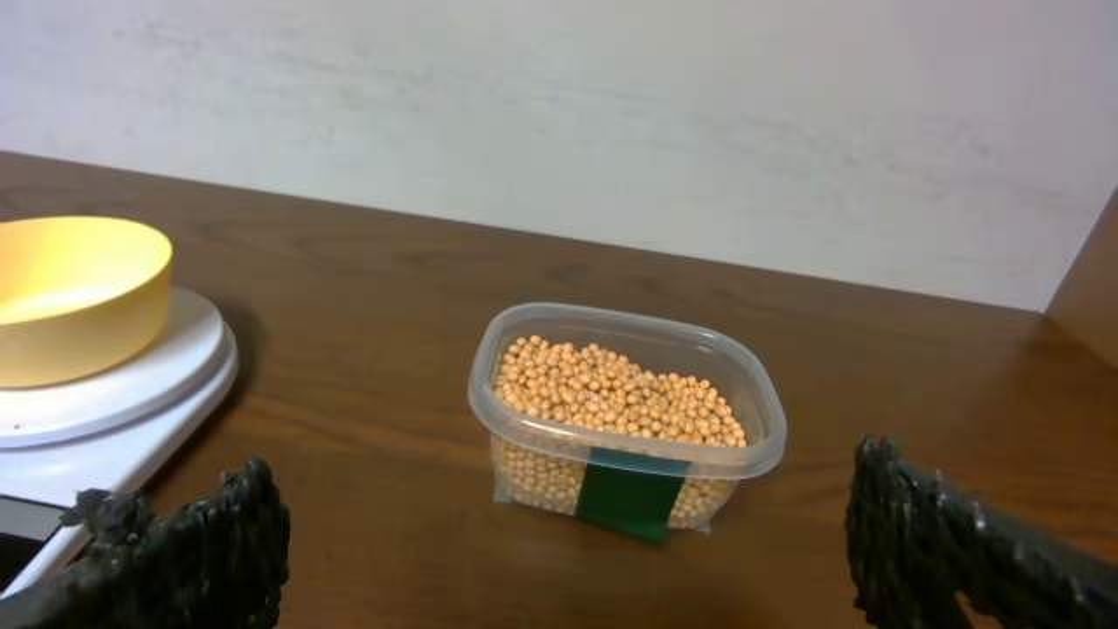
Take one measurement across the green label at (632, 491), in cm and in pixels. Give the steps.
Actual size ≈ 4.6 cm
Opposite edges: (583, 477), (672, 502)
Size in the image = √((672 - 583)² + (502 - 477)²) = 92 px
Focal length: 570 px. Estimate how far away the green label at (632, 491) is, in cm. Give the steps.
Depth = focal length × actual size / size in the image = 570 × 4.6 / 92 = 28.5 cm
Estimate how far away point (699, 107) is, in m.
0.55
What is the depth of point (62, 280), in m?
0.33
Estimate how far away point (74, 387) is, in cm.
27.7
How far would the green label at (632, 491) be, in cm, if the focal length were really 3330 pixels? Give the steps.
Depth = focal length × actual size / size in the image = 3330 × 4.6 / 92 = 166.5 cm
